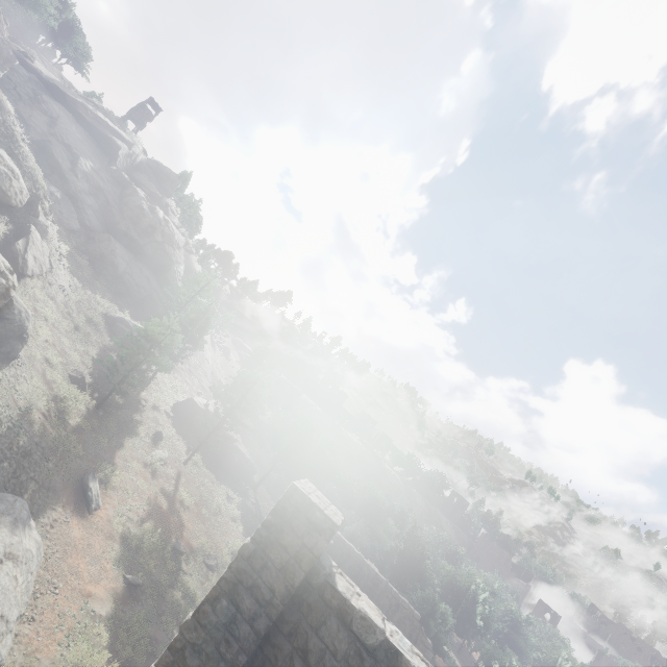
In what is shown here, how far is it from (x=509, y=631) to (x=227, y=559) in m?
55.7

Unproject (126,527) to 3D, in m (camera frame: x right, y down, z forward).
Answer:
(-12.78, 12.01, 20.61)

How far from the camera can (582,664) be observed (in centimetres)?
5300

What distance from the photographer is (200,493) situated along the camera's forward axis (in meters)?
30.3

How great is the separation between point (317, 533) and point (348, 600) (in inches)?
54.1

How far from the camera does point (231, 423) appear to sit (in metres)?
32.1

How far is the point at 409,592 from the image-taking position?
134 feet

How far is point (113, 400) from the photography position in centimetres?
2898

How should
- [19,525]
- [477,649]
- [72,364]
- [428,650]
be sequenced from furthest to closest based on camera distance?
1. [477,649]
2. [428,650]
3. [72,364]
4. [19,525]

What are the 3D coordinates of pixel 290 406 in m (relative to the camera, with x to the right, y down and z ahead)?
(-8.62, 14.64, 66.44)

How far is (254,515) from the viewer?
3766 centimetres

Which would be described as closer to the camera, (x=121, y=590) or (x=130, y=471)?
(x=121, y=590)

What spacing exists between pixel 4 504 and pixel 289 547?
50.8 ft

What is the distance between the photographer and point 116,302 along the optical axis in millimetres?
43094

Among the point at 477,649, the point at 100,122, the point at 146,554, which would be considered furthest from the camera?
the point at 100,122

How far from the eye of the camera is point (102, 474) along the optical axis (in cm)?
2164

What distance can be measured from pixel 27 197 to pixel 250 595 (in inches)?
1350

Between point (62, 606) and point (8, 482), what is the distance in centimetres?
629

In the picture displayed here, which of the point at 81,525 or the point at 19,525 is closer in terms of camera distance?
the point at 19,525

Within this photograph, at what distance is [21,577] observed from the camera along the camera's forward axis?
13273mm

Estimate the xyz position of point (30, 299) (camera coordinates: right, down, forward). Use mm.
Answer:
(-22993, -2572, 25328)

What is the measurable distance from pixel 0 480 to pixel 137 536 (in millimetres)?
8262

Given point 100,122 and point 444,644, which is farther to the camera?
point 100,122
